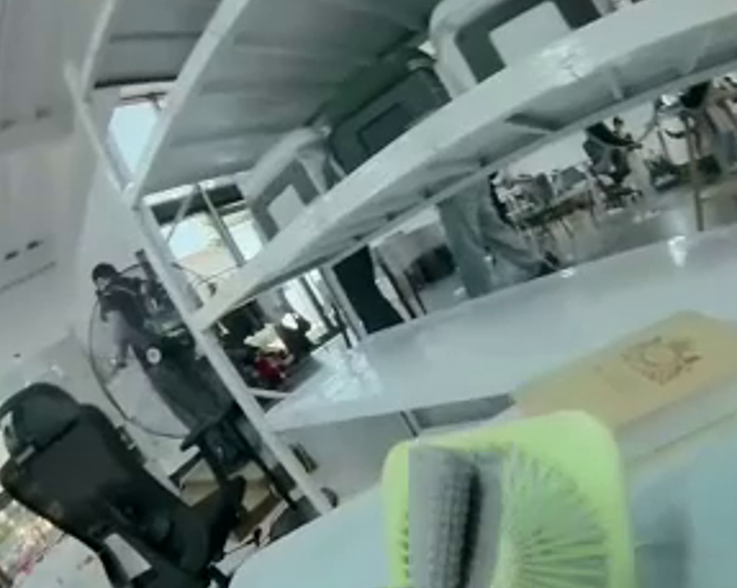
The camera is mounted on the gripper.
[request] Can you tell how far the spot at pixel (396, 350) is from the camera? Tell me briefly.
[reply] Estimated at 112 cm.
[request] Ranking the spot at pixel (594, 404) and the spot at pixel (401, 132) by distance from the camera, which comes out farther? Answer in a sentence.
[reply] The spot at pixel (401, 132) lies farther out.
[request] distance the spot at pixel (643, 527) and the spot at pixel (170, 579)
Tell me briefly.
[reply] Around 136 cm.
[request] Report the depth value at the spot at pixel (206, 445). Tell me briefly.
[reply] 131 cm, roughly.
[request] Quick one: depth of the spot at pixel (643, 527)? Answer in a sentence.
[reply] The spot at pixel (643, 527) sits about 18 cm away.
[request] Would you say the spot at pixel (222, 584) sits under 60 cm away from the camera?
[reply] no
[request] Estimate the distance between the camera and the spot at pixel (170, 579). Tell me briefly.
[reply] Maybe 97 cm.
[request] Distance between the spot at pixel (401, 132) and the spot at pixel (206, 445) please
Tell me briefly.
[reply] Approximately 120 cm.
